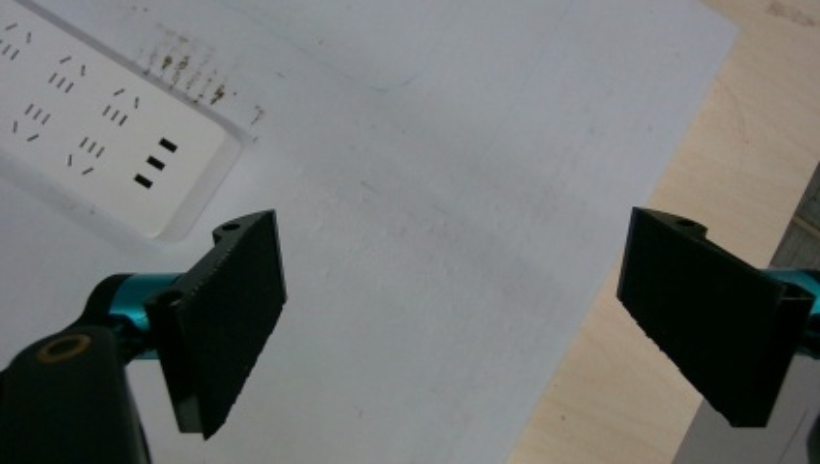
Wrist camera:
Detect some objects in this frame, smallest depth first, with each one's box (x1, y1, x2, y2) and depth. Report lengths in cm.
- white power strip: [0, 0, 240, 238]; 27.1 cm
- white paper sheet: [0, 0, 735, 464]; 30.6 cm

